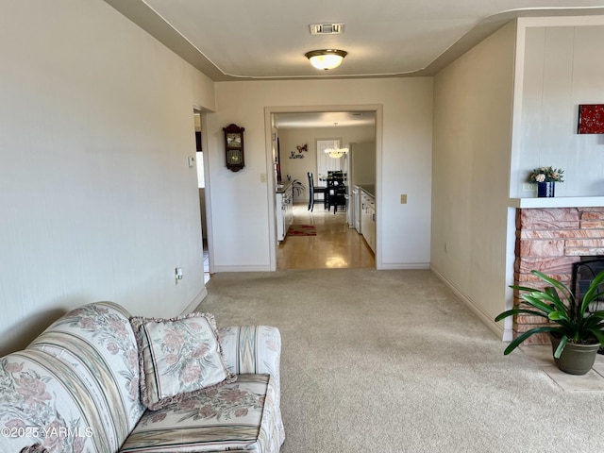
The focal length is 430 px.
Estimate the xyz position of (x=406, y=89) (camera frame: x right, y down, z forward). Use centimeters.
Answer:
(127, -168, 520)

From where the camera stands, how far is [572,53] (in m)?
3.05

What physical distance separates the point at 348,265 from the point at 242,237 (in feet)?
4.83

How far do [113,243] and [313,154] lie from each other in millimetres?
10960

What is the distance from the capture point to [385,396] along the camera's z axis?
2508 millimetres

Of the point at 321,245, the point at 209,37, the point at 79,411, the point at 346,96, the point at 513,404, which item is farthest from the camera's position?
the point at 321,245

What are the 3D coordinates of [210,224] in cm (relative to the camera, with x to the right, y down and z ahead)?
(-117, -3, 546)

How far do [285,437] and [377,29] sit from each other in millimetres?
2859

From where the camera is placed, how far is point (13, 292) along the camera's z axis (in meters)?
1.67

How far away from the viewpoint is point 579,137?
3.11m

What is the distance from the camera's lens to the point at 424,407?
239 cm

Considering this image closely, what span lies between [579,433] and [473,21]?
8.83 ft

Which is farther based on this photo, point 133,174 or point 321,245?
point 321,245

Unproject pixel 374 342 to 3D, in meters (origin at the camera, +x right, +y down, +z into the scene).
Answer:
(0.56, 0.90, 3.30)

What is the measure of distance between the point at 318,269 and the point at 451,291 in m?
1.74

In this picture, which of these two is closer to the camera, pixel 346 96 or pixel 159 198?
pixel 159 198

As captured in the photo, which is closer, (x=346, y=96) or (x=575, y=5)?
(x=575, y=5)

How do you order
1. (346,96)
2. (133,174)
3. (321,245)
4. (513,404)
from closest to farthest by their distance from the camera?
(513,404) < (133,174) < (346,96) < (321,245)

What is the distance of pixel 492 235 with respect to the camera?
11.2 feet

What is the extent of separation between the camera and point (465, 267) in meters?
4.09

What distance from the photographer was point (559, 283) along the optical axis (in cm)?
281

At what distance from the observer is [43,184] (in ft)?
6.12

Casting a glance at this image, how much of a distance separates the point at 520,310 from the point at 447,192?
6.59 feet
